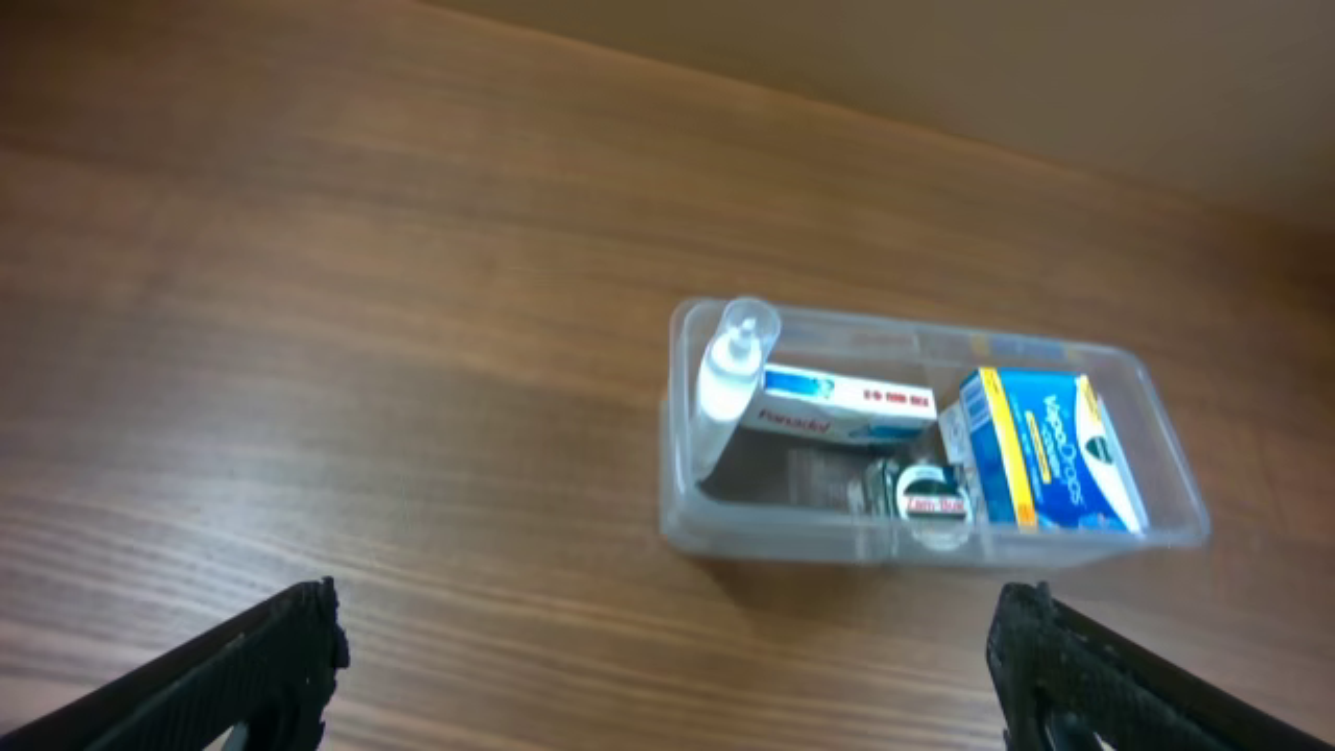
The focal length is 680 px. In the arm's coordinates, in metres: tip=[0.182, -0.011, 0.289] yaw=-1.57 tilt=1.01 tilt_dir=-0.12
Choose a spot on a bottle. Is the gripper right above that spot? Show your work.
Bottle: pixel (743, 341)
Going straight down, the gripper lands at: (549, 736)
Error right in the picture ~ 0.072 m
Error up in the picture ~ 0.170 m
Picture right, in the arm's axes = (cos(yaw), sin(yaw)) = (cos(-1.57), sin(-1.57)) = (0.001, -1.000)
Picture up, in the arm's axes = (-sin(yaw), cos(yaw)) = (1.000, 0.001)
Move = error right * picture right + error up * picture up = 0.072 * (0.001, -1.000) + 0.170 * (1.000, 0.001) = (0.170, -0.072) m
Goal = tip + move = (0.182, -0.011) + (0.170, -0.072) = (0.352, -0.083) m
Length of the move = sqrt(0.170**2 + (-0.072)**2) = 0.185 m
Lined up (within 0.02 m)? 0.185 >= 0.02, so no
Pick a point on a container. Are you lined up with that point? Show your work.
Container: pixel (724, 524)
Going straight down, the gripper lands at: (549, 736)
Error right in the picture ~ 0.077 m
Error up in the picture ~ 0.097 m
Picture right, in the arm's axes = (cos(yaw), sin(yaw)) = (cos(-1.57), sin(-1.57)) = (0.001, -1.000)
Picture up, in the arm's axes = (-sin(yaw), cos(yaw)) = (1.000, 0.001)
Move = error right * picture right + error up * picture up = 0.077 * (0.001, -1.000) + 0.097 * (1.000, 0.001) = (0.097, -0.077) m
Goal = tip + move = (0.182, -0.011) + (0.097, -0.077) = (0.279, -0.088) m
Length of the move = sqrt(0.097**2 + (-0.077)**2) = 0.124 m
Lined up (within 0.02 m)? 0.124 >= 0.02, so no
